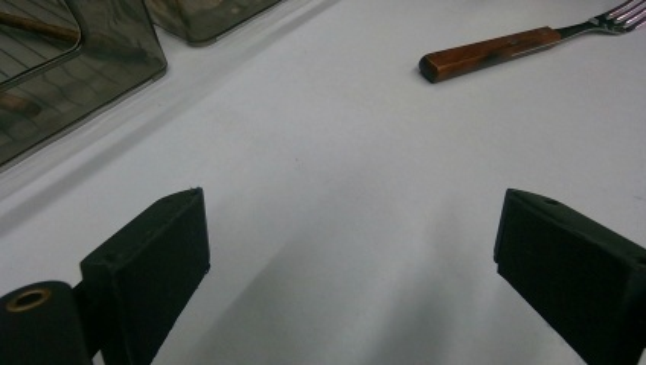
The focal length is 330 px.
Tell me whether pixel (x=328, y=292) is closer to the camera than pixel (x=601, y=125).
yes
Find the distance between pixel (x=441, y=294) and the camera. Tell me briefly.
I'd estimate 4.7 inches.
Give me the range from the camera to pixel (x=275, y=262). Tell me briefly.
The depth is 4.9 inches.
